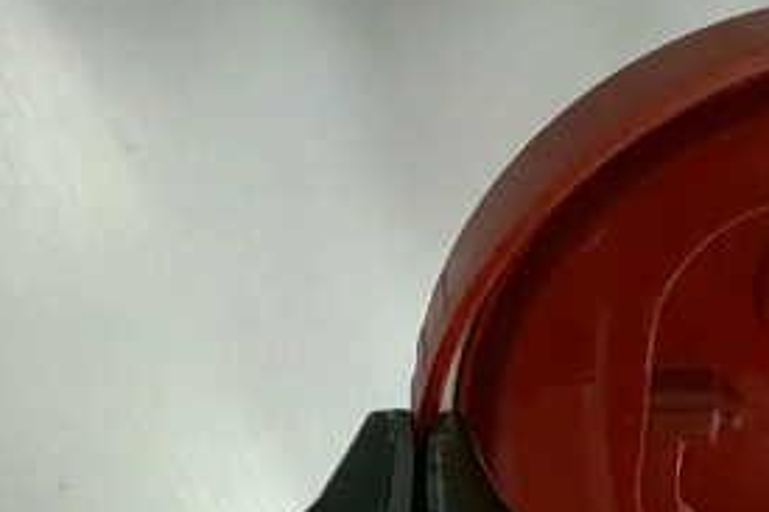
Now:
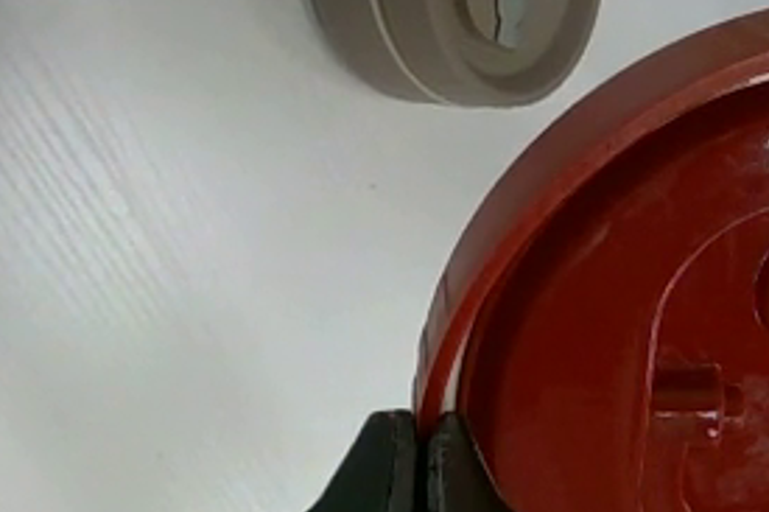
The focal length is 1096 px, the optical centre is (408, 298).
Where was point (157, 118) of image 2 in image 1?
[705, 1]
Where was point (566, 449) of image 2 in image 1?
moved
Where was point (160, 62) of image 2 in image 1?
out of view
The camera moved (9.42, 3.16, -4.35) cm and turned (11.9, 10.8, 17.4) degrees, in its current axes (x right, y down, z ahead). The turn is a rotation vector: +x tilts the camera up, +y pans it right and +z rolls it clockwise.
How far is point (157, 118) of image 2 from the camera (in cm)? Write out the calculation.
In image 1: (705, 1)
Lens distortion: small
Without the rotation = (705, 1) rotated by (-11.9, -10.8, -17.4) degrees = (425, 198)
Disparity in x = 425 − 157 = 268 px
Pixels from centre = 425 − 408 = 17 px
Depth = (focal length × move right − pixels from centre × move ahead) ÷ disparity = (1096 × 9.42 − 17 × (-4.35)) ÷ 268 = (10324.32 − (-73.95)) ÷ 268 = 10398.27 ÷ 268 = 38.8 cm
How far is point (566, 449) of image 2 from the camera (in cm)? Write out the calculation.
In image 1: it moved, so can't triangulate
Depth by eye ≈ 15.3 cm
